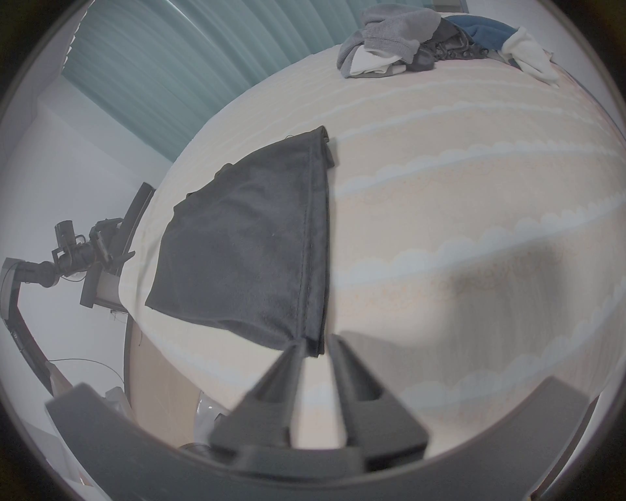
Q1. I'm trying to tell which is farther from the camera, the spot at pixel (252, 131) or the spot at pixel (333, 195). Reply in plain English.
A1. the spot at pixel (252, 131)

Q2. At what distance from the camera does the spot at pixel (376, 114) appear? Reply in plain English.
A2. I'd estimate 156 millimetres.

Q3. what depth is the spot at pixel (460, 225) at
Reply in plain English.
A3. It's about 85 millimetres away.

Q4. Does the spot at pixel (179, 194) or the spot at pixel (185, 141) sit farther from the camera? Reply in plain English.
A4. The spot at pixel (185, 141).

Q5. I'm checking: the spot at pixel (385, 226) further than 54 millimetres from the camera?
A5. yep

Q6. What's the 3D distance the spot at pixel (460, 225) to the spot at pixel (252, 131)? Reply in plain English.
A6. That's roughly 390 millimetres.

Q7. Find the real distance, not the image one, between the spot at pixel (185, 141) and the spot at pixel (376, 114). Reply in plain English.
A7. Approximately 2420 millimetres.

